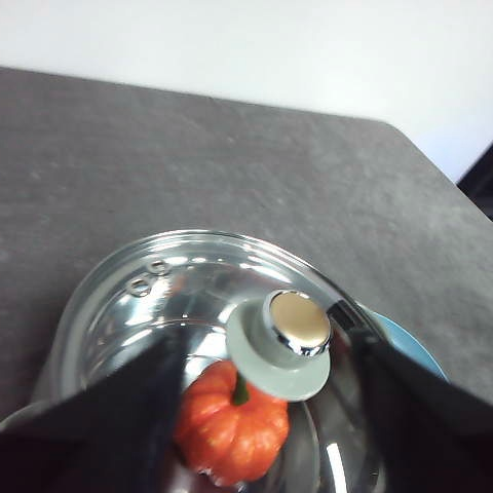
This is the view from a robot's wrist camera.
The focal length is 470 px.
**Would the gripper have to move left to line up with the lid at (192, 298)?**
Yes.

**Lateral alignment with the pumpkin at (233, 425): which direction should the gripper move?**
Left.

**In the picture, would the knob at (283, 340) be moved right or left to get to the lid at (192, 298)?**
Left.

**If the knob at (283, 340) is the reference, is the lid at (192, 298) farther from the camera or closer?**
Farther.

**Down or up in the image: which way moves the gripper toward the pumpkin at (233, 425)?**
Down.

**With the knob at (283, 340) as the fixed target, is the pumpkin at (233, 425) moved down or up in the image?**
Up.

